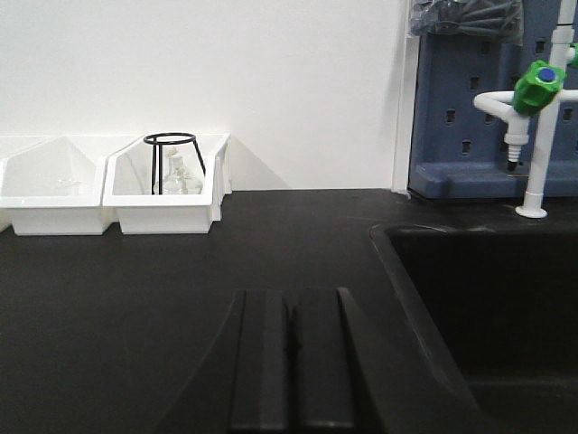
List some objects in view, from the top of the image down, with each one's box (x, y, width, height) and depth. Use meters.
blue pegboard: [409, 0, 169, 198], 0.823 m
white lab faucet: [473, 0, 105, 218], 0.575 m
gray plastic bag: [410, 0, 114, 45], 0.686 m
white plastic tray: [103, 134, 128, 100], 0.696 m
white plastic tray: [0, 136, 136, 99], 0.770 m
clear glass bottle: [154, 147, 49, 47], 0.733 m
black sink: [372, 226, 206, 208], 0.701 m

